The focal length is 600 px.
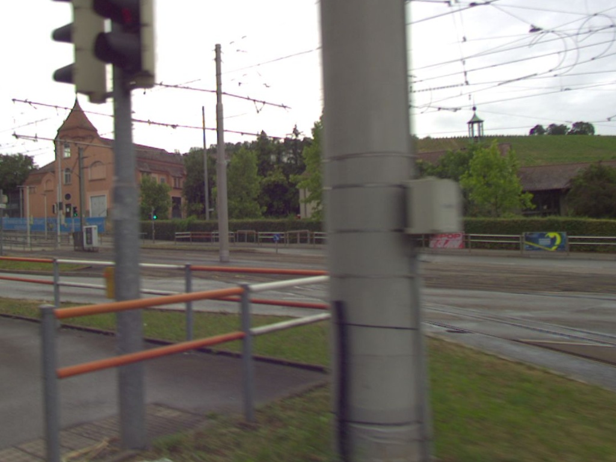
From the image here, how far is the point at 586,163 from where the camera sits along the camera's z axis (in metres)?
64.2

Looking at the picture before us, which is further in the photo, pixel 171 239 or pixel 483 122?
pixel 483 122

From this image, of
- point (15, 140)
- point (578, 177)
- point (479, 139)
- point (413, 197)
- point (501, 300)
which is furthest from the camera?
point (479, 139)

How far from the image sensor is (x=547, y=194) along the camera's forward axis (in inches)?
2676

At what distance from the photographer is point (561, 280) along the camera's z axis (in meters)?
17.8

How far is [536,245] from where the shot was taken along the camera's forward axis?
3278cm

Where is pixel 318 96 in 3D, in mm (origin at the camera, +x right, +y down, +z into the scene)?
(53, -790, 3666)

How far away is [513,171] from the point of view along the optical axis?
39551 mm

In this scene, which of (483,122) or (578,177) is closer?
(578,177)

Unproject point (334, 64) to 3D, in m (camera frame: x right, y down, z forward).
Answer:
(0.14, -0.91, 3.44)

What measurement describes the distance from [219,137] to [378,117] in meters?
22.5

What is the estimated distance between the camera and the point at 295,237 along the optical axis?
45.6 meters

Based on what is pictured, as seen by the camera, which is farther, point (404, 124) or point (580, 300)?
point (580, 300)

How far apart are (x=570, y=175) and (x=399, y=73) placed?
207 feet

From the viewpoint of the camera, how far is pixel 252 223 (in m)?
48.7

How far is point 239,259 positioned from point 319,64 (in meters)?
26.3

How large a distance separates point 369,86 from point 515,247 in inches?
1374

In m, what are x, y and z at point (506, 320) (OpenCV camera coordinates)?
(3.01, 1.34, 10.04)

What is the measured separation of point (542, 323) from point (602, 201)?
4529 cm

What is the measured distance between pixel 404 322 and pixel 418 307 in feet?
5.90

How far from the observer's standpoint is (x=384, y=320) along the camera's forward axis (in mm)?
9947

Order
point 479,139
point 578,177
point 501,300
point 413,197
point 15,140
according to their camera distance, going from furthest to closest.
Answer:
1. point 479,139
2. point 578,177
3. point 15,140
4. point 501,300
5. point 413,197

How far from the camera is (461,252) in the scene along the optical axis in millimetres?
36113
